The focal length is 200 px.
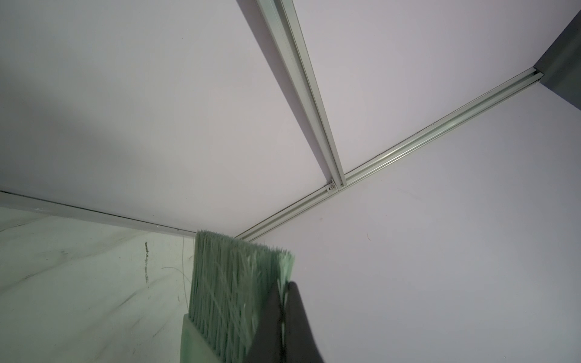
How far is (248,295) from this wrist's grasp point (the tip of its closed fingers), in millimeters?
16

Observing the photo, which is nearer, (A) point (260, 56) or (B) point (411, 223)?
(A) point (260, 56)

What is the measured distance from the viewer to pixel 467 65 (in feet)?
1.35

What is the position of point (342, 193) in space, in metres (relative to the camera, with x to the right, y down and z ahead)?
(0.177, 0.040, 0.633)

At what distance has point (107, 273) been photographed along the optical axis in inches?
12.20

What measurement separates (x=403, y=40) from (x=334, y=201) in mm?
419

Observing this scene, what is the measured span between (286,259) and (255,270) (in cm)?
1.6

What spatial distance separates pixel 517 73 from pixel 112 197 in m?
0.96

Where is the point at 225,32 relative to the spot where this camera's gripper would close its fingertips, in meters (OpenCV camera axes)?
(-0.062, -0.196, 0.121)

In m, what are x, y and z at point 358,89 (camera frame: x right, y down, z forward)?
(0.125, -0.143, 0.347)

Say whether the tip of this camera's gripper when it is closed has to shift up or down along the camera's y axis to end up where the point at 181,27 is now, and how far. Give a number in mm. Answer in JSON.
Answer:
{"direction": "up", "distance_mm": 189}

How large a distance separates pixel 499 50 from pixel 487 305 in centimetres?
49.9

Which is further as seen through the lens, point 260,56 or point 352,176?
point 352,176

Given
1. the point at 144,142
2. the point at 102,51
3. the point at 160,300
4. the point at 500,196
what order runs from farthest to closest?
the point at 500,196 > the point at 160,300 > the point at 144,142 > the point at 102,51

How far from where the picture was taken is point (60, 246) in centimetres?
27.4

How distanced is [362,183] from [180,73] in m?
0.54

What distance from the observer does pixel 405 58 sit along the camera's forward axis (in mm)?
336

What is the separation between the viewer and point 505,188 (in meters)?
0.49

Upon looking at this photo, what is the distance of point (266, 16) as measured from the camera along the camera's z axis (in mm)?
196

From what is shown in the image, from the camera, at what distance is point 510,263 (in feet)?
1.47

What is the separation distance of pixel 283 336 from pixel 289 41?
0.822 ft

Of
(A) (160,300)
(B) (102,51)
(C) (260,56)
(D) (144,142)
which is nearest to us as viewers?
(B) (102,51)

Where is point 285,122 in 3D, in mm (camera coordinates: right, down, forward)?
(1, -92, 351)

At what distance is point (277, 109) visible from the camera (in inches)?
12.68

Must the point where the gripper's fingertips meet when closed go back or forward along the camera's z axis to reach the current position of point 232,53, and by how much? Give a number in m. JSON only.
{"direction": "forward", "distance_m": 0.140}

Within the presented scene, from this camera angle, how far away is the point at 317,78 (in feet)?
0.97

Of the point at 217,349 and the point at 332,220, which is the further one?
the point at 332,220
